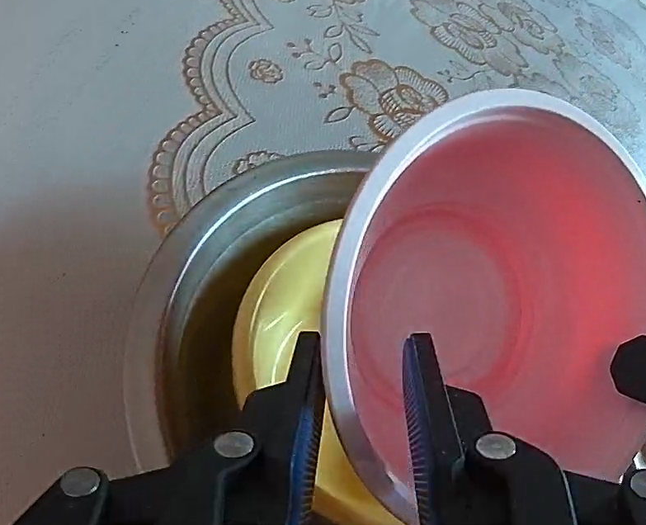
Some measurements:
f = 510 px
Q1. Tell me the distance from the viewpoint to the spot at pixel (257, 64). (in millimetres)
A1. 278 mm

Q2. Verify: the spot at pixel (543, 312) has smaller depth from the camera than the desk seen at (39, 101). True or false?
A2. true

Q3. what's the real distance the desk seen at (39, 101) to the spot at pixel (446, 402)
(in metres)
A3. 0.232 m

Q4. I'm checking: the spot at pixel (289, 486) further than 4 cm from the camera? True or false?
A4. true

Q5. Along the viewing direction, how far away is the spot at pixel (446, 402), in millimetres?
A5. 89 mm

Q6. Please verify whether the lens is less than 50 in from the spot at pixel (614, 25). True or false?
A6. true

